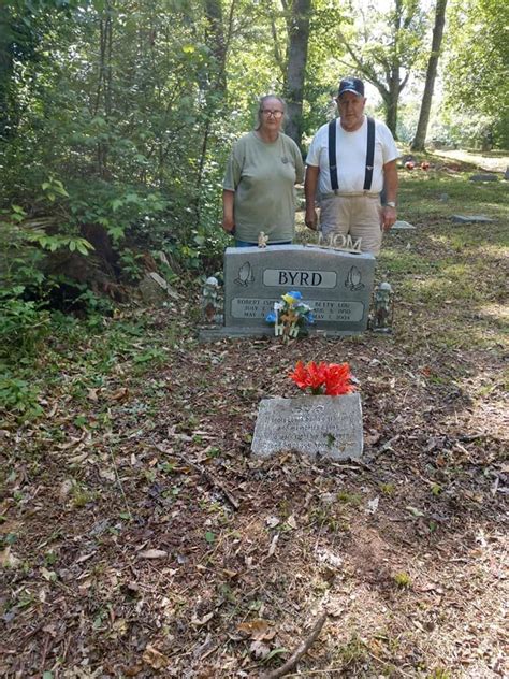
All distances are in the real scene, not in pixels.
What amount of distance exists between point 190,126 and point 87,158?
1.31 metres

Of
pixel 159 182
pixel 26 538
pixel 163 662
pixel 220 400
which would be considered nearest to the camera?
pixel 163 662

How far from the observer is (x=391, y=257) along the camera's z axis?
305 inches

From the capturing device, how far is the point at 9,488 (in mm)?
2826

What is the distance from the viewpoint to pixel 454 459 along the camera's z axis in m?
3.04

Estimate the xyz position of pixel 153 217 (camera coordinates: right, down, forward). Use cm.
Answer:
(-116, -139, 592)

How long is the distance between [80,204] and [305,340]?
2378 millimetres

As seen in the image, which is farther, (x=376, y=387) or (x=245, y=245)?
(x=245, y=245)

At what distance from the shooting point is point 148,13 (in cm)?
525

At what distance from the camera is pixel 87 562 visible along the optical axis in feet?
7.78

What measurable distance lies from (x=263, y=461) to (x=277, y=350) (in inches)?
60.5

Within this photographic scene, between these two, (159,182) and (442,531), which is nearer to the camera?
(442,531)

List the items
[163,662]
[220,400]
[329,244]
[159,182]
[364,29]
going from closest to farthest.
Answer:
1. [163,662]
2. [220,400]
3. [329,244]
4. [159,182]
5. [364,29]

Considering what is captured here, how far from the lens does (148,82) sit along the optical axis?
5.50 m

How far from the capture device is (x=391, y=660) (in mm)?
1898

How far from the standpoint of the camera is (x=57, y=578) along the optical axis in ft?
7.52

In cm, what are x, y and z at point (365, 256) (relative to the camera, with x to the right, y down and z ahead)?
(97, -73, 455)

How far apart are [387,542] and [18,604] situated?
64.2 inches

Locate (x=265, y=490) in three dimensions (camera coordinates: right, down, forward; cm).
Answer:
(6, 81, 278)

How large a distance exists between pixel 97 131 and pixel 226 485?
3.60 m

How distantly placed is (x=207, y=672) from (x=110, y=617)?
18.8 inches

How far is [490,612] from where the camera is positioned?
2086 mm

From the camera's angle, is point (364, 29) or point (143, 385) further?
point (364, 29)
